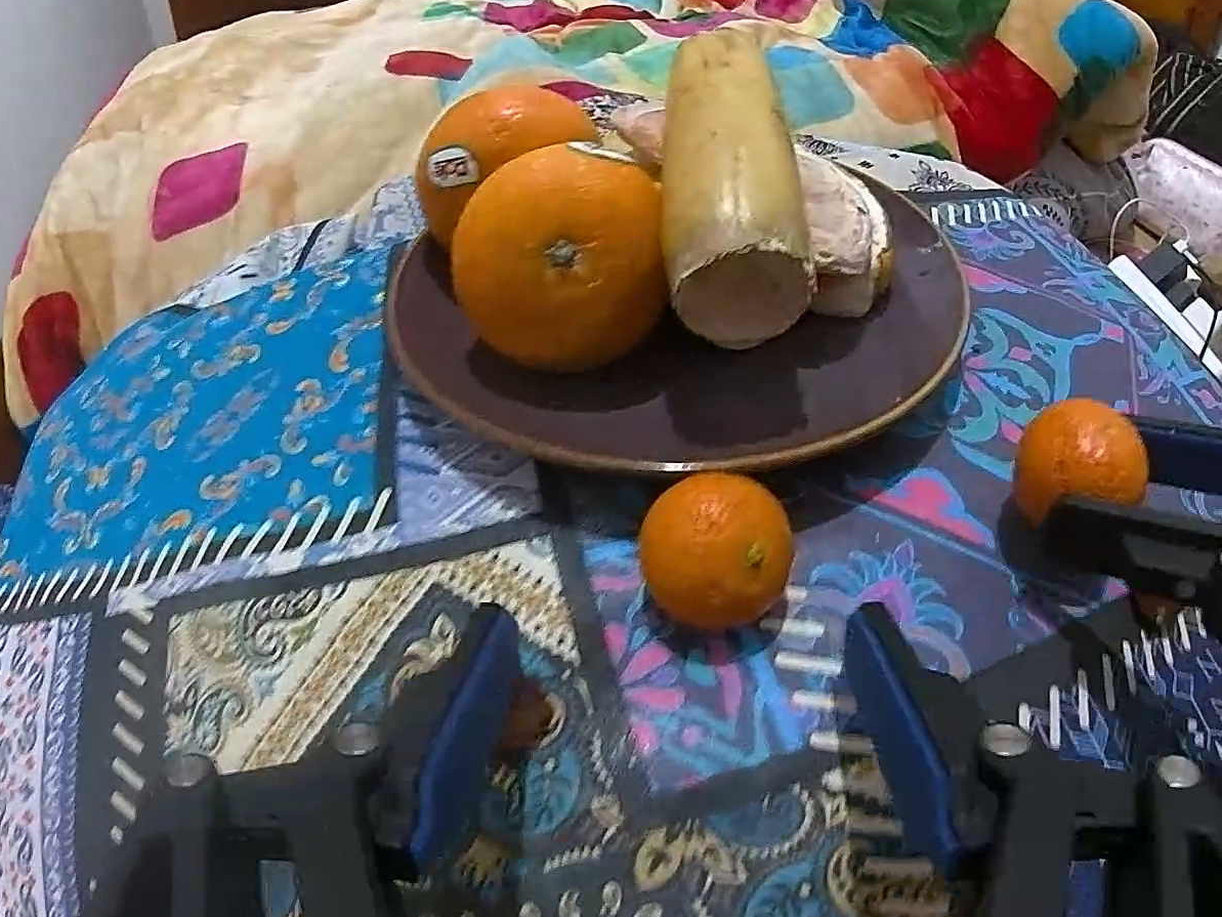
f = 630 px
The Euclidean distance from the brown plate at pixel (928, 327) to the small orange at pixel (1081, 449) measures 7.1 centimeters.
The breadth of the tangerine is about 3.2 centimeters.
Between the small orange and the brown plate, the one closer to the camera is the small orange.
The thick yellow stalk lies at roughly 13.2 centimeters from the camera.
